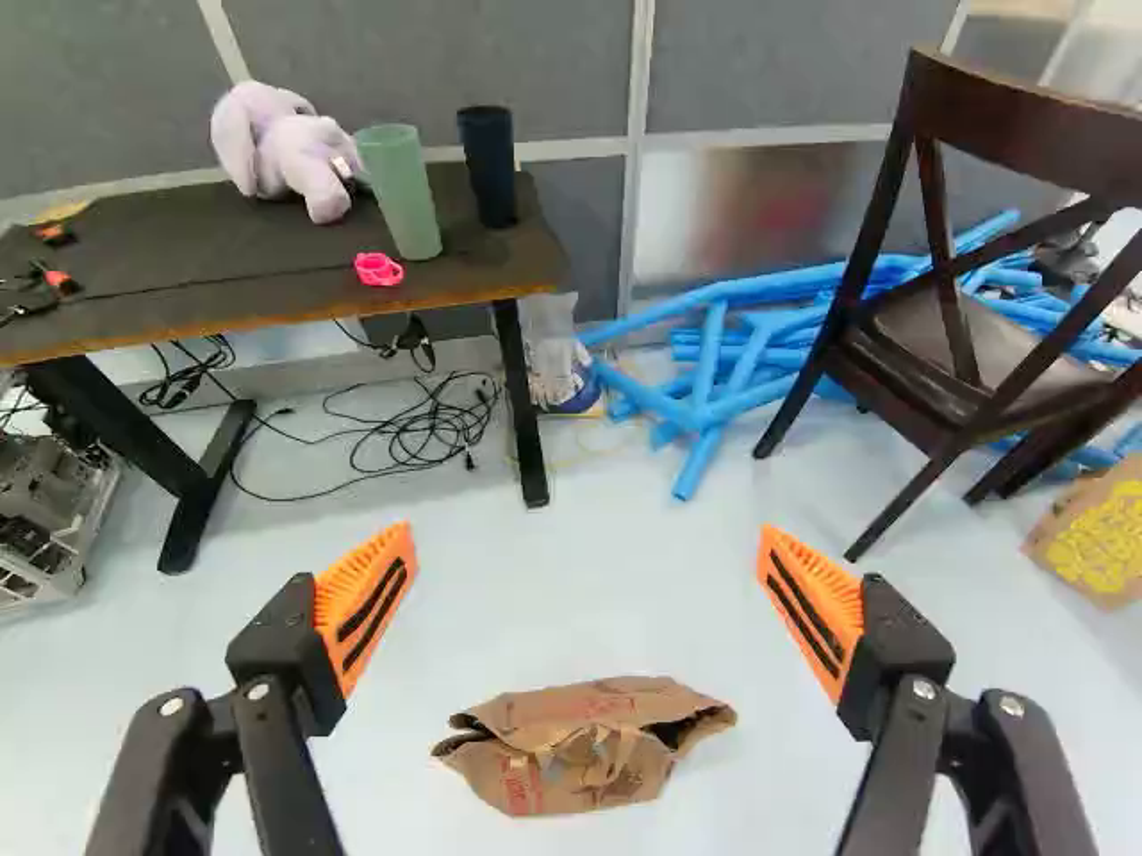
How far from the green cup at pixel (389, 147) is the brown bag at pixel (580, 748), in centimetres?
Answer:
85 centimetres
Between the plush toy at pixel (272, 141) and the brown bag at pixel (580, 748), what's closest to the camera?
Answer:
The brown bag
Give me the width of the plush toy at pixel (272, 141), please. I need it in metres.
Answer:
0.27 metres
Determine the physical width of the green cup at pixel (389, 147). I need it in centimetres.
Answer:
8 centimetres
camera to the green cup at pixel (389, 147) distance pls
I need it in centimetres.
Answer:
56 centimetres
